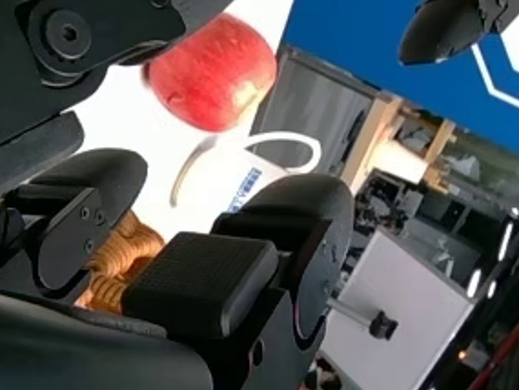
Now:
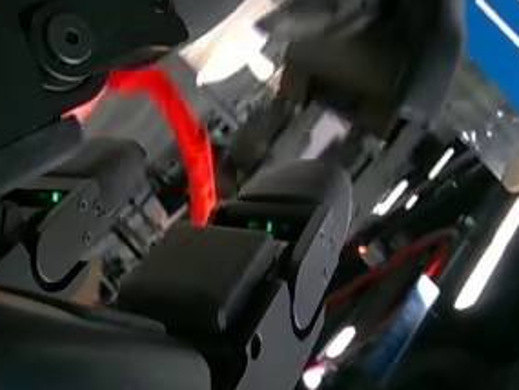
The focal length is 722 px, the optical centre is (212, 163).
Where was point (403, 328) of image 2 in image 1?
out of view
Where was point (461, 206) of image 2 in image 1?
out of view
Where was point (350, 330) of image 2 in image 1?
out of view
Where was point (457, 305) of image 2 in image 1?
out of view
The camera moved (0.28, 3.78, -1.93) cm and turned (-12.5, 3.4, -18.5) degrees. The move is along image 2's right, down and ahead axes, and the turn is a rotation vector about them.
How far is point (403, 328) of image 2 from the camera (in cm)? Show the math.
Same point in image 1: out of view, so can't triangulate
Depth by eye ≈ 411.1 cm
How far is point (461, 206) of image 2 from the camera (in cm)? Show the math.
Same point in image 1: out of view, so can't triangulate
Depth by eye ≈ 481.2 cm
